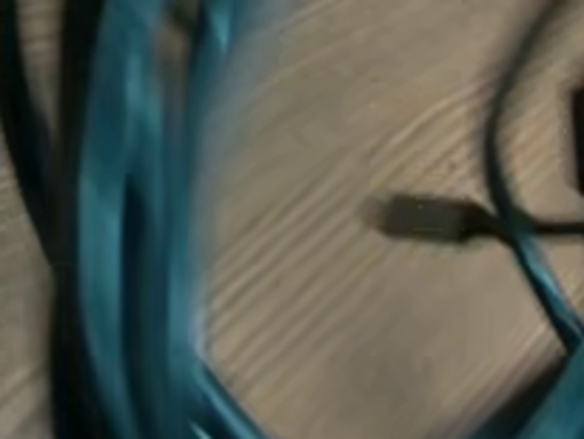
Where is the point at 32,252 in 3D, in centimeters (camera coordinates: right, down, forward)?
(-10.8, 1.4, 37.7)

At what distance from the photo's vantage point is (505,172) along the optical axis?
0.632 metres

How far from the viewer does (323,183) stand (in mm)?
507

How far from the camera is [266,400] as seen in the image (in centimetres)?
45.1

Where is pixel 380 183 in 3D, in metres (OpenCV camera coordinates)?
(0.049, -0.020, 0.541)

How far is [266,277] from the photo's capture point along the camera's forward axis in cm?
46.6

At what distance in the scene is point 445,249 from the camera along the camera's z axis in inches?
22.51

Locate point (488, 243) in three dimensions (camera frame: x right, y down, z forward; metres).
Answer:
(0.123, 0.015, 0.604)

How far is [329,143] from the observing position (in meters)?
0.516

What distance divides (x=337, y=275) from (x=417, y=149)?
0.111 metres

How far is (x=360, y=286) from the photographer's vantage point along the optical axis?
513 millimetres

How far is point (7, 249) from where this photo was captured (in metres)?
0.369

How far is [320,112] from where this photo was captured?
51.8cm
